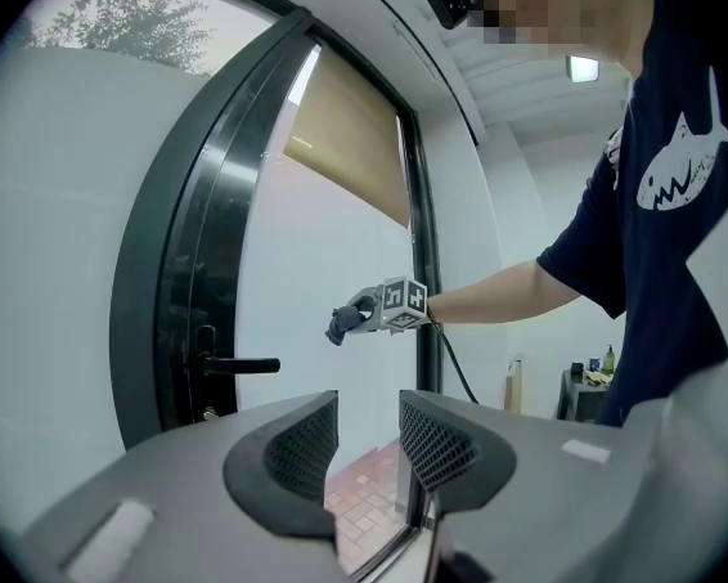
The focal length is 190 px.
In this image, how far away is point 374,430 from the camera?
0.536 meters

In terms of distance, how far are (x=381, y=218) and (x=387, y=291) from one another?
417mm

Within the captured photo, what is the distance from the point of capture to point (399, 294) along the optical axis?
0.338 meters

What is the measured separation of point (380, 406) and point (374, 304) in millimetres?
382

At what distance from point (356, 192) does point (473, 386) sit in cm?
90.7

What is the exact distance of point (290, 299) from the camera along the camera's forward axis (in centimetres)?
40.1

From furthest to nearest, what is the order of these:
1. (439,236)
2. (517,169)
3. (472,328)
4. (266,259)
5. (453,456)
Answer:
(517,169) > (439,236) > (472,328) > (266,259) > (453,456)

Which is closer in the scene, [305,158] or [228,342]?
[228,342]

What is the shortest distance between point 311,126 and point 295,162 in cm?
15.6

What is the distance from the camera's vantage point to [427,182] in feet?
3.074

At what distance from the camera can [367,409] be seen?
1.727 feet

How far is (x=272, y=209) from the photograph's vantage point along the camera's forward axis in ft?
1.270

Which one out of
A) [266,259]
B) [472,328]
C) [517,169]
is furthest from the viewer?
[517,169]

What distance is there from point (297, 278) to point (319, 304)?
3.19 inches

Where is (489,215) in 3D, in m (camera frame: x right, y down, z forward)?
(0.567, -0.353, 0.770)

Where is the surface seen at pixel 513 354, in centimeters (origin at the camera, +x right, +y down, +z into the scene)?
(92.3, 37.6, 98.0)

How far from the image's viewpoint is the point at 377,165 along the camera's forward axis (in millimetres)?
683

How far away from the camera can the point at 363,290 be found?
447 mm

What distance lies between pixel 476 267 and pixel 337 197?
2.111 ft

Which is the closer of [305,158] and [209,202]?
[209,202]

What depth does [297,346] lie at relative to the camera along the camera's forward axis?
15.69 inches

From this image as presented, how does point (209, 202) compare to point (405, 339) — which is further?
point (405, 339)

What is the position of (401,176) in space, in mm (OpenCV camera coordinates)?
(171, -525, 816)
